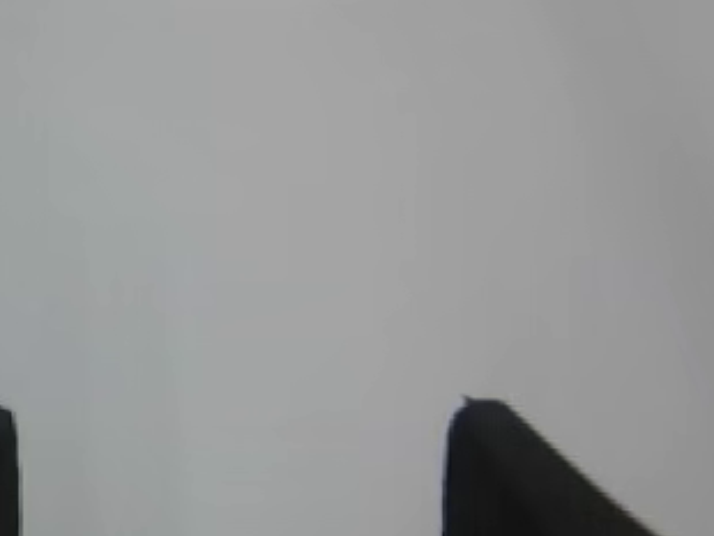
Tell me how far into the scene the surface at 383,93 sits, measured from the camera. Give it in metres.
0.493
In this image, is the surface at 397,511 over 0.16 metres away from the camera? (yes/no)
Yes.
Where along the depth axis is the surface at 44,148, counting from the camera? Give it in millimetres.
446
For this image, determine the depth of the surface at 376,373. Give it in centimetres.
41.6
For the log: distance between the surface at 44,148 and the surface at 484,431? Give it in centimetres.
36.5
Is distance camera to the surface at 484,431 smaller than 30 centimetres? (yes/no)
Yes.
